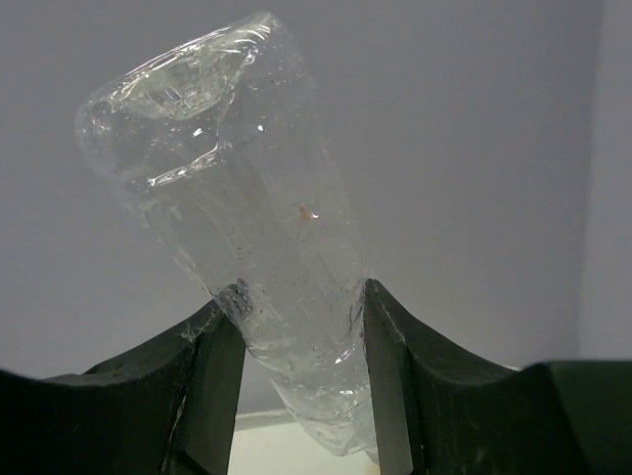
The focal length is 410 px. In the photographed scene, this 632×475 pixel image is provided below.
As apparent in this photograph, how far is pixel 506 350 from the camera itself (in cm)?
69.0

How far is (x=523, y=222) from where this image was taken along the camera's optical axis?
59.4 cm

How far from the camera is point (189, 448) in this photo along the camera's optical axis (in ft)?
0.26

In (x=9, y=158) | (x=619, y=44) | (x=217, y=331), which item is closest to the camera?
(x=217, y=331)

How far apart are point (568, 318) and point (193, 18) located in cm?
71.5

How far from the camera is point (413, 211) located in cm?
59.9

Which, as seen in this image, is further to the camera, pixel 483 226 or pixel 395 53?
pixel 483 226

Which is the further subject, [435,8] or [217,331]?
[435,8]

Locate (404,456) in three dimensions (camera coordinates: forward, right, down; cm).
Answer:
(7.7, 1.7, 4.2)

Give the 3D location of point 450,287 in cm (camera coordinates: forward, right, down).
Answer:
(64.6, 21.6, 8.0)

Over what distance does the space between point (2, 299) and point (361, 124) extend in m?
0.67

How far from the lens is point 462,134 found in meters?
0.55

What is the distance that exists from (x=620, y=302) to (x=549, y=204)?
179mm

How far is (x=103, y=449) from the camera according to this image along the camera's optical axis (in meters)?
0.06

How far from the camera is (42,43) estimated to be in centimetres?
51.4

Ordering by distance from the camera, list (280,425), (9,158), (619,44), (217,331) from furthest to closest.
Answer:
(280,425)
(9,158)
(619,44)
(217,331)

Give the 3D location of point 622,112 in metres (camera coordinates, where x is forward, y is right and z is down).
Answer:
(0.507, 0.392, -0.160)

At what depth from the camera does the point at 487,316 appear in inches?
26.20

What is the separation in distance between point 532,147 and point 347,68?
0.907 ft

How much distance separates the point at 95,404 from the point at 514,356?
2.525 ft

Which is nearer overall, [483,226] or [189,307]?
[483,226]

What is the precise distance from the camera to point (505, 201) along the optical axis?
22.94 inches

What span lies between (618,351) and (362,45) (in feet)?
1.93
